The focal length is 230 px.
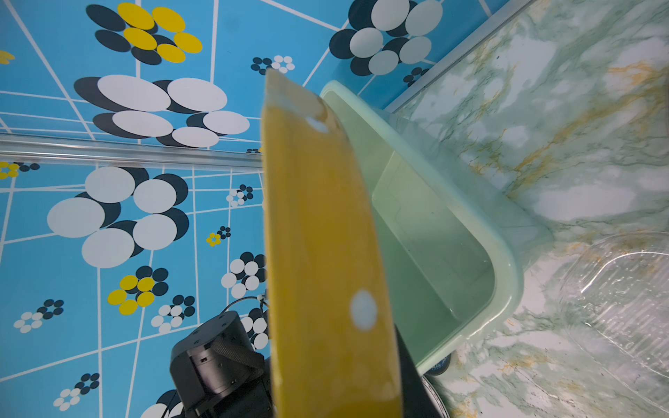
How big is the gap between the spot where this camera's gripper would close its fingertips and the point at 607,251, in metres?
0.321

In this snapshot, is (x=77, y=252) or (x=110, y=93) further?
(x=77, y=252)

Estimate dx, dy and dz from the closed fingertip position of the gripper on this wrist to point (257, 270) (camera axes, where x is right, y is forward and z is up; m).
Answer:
(-0.250, 0.554, -0.122)

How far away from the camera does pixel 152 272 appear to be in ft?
1.705

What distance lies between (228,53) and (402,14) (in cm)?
26.8

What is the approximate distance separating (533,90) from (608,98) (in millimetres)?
73

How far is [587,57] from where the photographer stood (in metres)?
0.262

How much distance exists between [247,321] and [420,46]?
0.696 meters

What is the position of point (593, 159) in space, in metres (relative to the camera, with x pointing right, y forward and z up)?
(0.274, 0.260, 0.047)

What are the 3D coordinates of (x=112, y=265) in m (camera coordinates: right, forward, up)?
(-0.490, 0.485, -0.118)

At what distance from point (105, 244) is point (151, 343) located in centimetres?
21.8

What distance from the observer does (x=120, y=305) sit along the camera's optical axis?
48.1 centimetres

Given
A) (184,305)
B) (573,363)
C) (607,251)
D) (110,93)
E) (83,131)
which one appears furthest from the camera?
(184,305)

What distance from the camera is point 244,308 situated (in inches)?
24.12

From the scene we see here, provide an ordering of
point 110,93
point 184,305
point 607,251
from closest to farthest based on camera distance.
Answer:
point 607,251
point 110,93
point 184,305

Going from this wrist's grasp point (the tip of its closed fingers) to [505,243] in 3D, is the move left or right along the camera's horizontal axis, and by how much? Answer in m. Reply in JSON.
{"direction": "right", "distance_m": 0.116}

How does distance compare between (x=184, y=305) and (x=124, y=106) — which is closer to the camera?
(x=124, y=106)

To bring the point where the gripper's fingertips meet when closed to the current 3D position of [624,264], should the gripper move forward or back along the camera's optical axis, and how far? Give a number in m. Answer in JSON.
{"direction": "forward", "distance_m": 0.147}

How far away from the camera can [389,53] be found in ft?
1.336

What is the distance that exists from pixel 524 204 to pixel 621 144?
10.4 cm

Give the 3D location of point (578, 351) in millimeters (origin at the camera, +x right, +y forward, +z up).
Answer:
(268, 272, -160)

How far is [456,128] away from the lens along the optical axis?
0.388 meters

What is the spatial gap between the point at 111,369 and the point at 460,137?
2.515 feet

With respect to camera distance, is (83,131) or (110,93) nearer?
(110,93)

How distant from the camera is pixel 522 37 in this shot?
0.312 meters

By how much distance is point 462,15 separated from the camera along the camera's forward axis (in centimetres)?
35.7

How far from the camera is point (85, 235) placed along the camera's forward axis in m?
0.472
